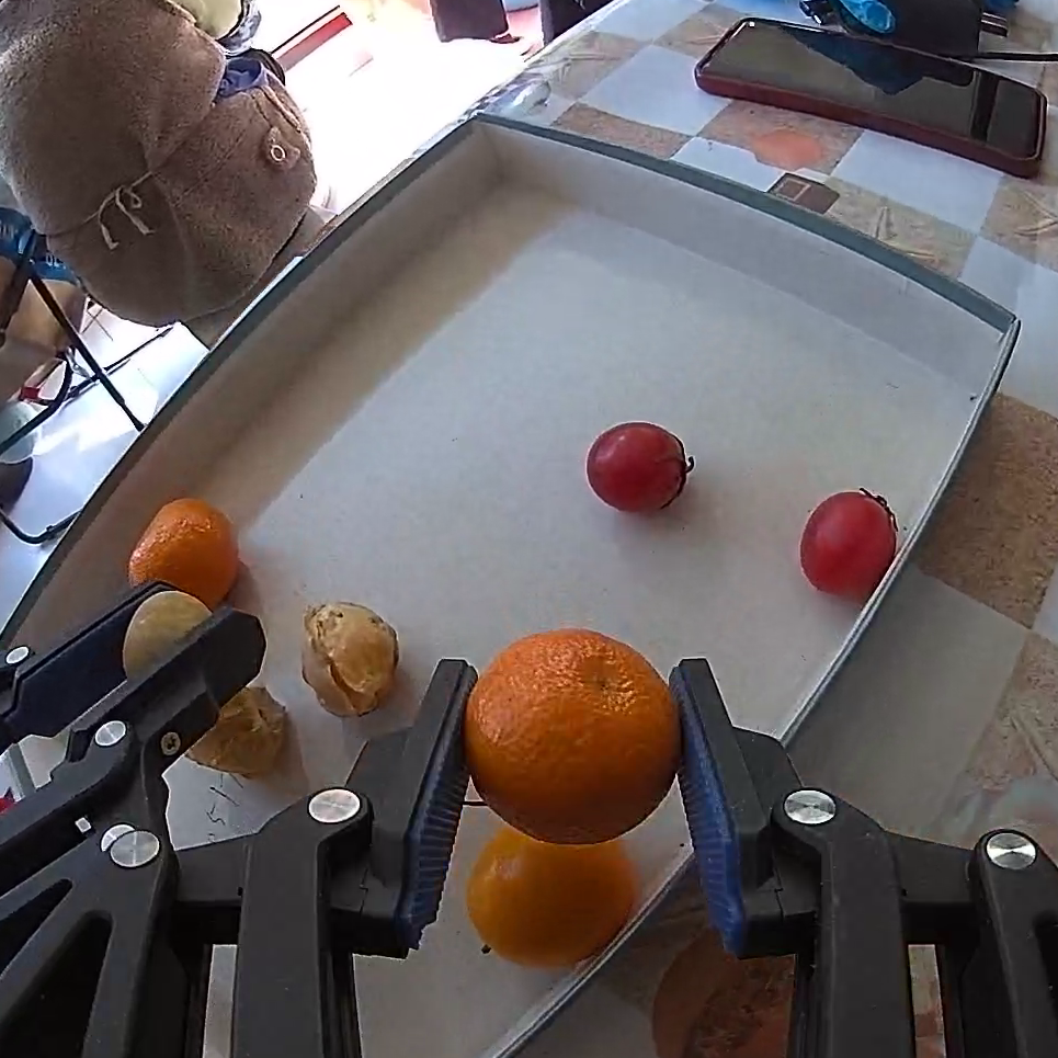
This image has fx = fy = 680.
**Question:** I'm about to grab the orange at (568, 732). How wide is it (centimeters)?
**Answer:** Maybe 3.2 centimetres.

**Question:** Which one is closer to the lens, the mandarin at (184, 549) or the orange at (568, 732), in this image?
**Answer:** Pretty sure it's the orange.

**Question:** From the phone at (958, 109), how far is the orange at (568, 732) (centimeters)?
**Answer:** That's roughly 29.2 centimetres.

